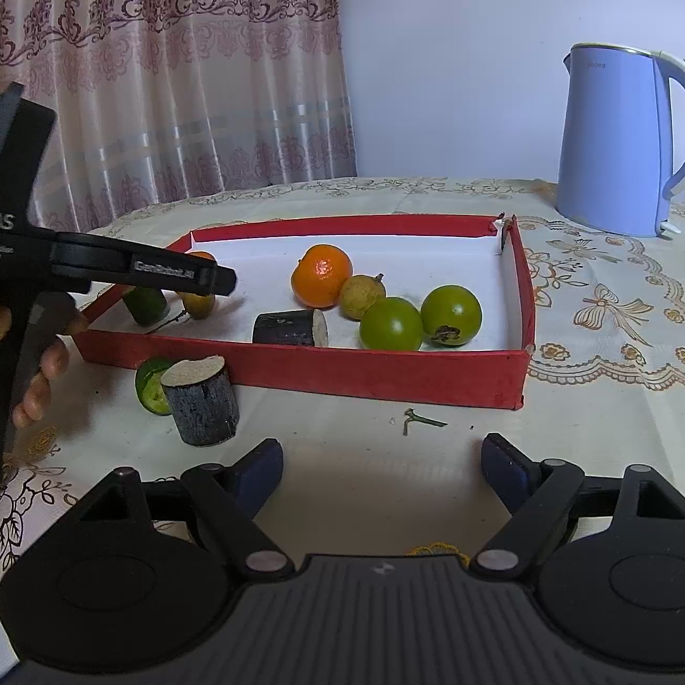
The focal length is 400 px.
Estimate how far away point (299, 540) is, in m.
0.13
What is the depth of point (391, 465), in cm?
16.2
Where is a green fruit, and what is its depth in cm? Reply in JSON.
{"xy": [390, 324], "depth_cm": 20.1}
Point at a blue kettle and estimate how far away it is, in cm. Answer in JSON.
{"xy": [618, 182], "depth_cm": 35.7}
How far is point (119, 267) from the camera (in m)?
0.14
